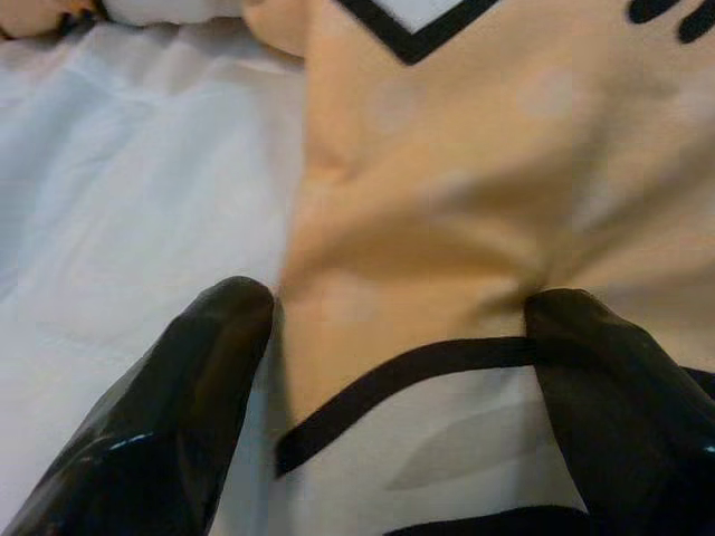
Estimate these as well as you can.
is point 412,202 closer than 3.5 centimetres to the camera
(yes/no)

no

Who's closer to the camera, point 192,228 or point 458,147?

point 458,147

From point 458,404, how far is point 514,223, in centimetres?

3.7

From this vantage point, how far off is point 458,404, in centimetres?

9.0

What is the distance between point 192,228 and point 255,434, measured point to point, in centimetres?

5.5

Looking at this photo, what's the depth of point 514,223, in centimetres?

9.1

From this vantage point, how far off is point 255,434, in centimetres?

9.4

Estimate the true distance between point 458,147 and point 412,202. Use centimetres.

1.3

